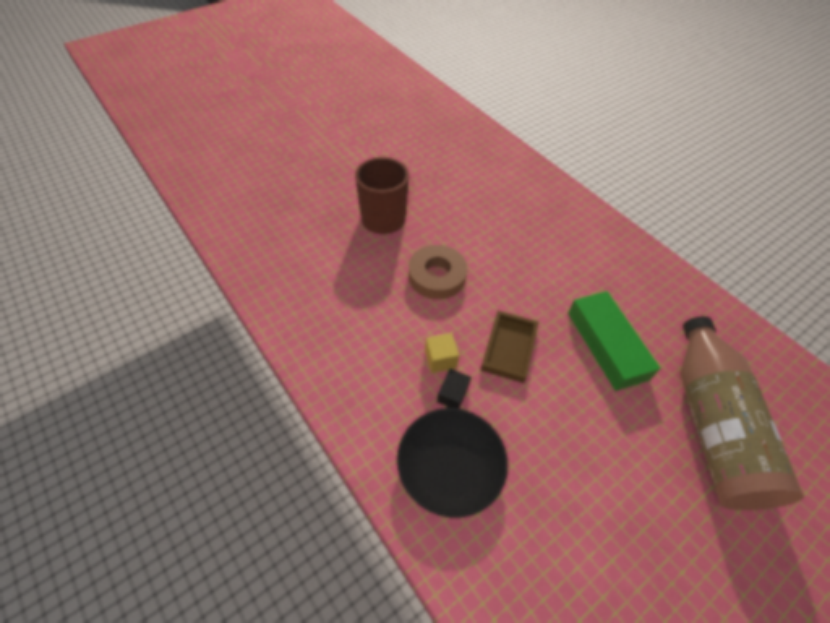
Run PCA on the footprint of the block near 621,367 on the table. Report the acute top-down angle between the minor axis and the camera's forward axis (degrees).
72

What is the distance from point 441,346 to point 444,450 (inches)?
4.2

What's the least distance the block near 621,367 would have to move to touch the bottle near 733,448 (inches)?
0.8

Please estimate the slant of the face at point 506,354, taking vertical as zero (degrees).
90

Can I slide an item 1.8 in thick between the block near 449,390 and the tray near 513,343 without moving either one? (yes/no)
No

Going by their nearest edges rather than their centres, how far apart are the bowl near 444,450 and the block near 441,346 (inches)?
2.0

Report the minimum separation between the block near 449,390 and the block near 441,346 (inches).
0.3

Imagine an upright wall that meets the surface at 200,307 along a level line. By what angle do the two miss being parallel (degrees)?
90

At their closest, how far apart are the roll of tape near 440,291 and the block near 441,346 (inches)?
2.6

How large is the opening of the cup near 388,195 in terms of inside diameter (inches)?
2.3

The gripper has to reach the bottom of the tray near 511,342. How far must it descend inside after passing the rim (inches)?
0.3

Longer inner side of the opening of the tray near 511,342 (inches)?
2.7

